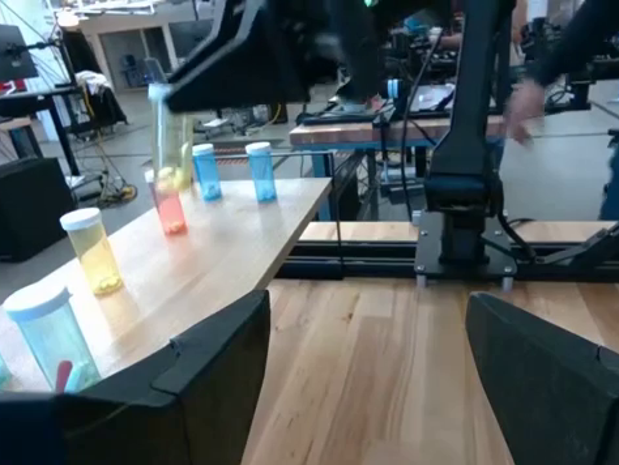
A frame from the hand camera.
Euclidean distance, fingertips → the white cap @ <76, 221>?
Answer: 10.5 inches
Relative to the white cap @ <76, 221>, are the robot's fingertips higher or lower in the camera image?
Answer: lower
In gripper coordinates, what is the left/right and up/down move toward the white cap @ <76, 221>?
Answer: left 7.6 inches / down 1.3 inches
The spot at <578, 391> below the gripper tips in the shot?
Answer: yes
